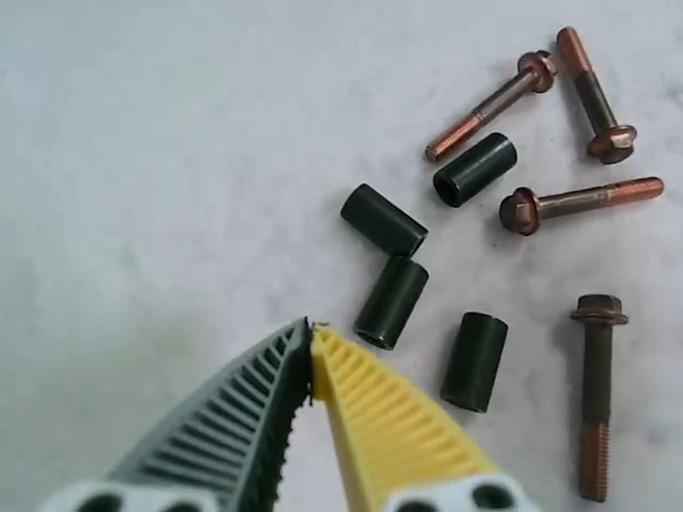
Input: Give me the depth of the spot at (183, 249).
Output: 20.4 centimetres
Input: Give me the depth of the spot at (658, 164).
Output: 22.0 centimetres
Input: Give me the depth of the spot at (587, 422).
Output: 18.1 centimetres
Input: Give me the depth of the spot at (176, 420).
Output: 9.1 centimetres
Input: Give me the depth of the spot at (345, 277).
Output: 20.1 centimetres
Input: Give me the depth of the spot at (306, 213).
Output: 21.0 centimetres
